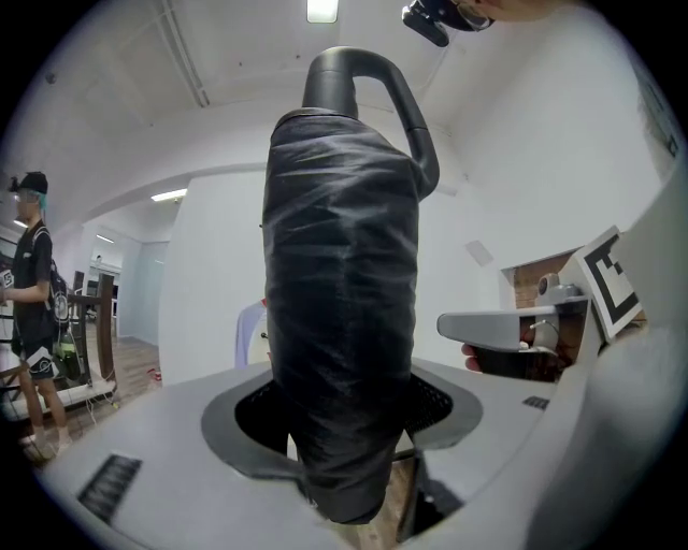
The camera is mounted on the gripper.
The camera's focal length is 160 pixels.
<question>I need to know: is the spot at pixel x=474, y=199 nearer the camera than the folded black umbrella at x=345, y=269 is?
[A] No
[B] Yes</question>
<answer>A</answer>
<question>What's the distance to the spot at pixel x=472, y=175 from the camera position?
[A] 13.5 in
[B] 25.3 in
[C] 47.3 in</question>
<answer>C</answer>
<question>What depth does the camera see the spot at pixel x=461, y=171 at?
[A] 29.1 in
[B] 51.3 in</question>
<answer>B</answer>
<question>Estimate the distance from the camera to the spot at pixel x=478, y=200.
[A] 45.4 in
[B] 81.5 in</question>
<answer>A</answer>
